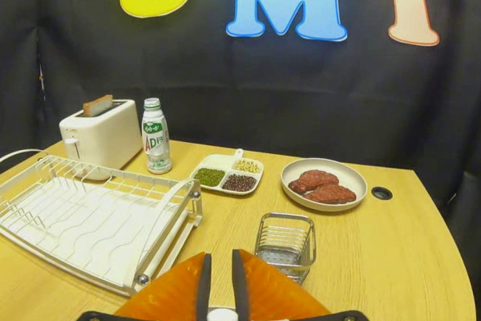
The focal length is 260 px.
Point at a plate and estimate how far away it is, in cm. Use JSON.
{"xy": [220, 162], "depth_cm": 66.5}
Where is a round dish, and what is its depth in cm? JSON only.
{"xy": [341, 170], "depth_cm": 61.1}
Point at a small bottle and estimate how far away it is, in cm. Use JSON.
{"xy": [152, 124], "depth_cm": 56.4}
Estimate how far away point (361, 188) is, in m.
0.528
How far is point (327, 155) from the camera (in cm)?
77.6
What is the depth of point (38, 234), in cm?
35.3
